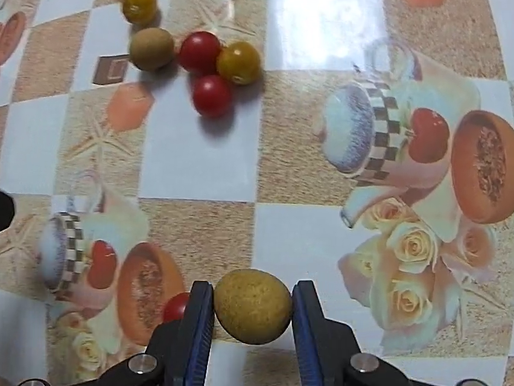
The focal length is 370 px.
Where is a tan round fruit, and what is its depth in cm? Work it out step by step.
Position in the image: (251, 301)
Edges: (252, 269), (252, 344)
Span in the image = 344 − 269 = 75 px
True span ≈ 2.4 cm
Depth = focal length × true span ÷ span in the image = 370 × 2.4 ÷ 75 = 11.8 cm
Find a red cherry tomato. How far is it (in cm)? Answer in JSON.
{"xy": [201, 48], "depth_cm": 17.1}
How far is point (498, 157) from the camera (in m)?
0.145
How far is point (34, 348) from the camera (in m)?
0.196
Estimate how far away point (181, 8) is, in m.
0.200
